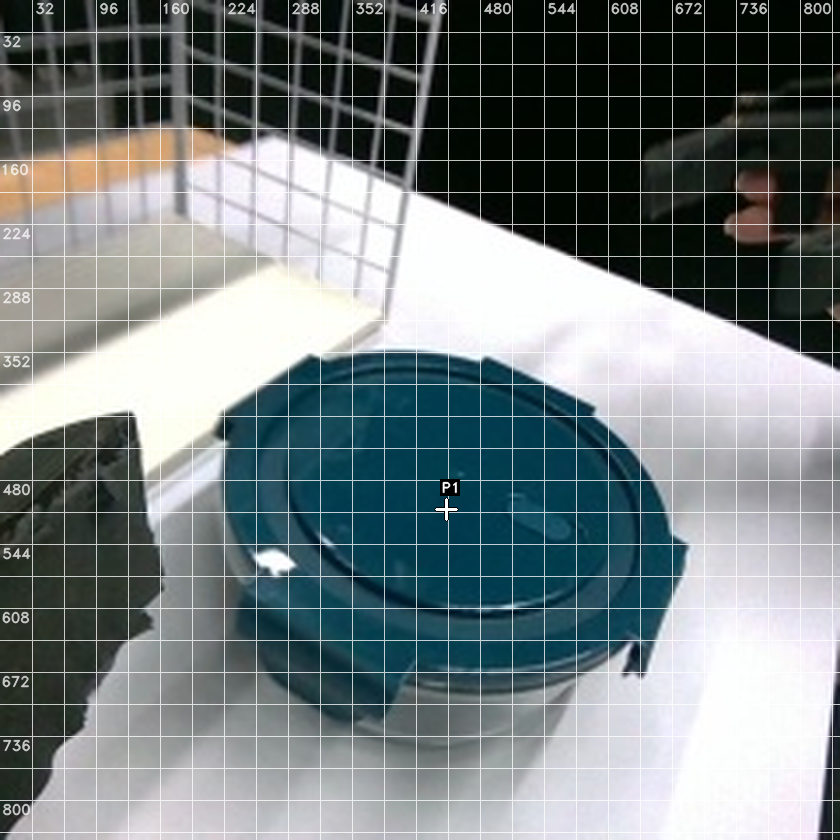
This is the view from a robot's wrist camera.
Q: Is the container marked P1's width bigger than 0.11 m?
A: Yes.
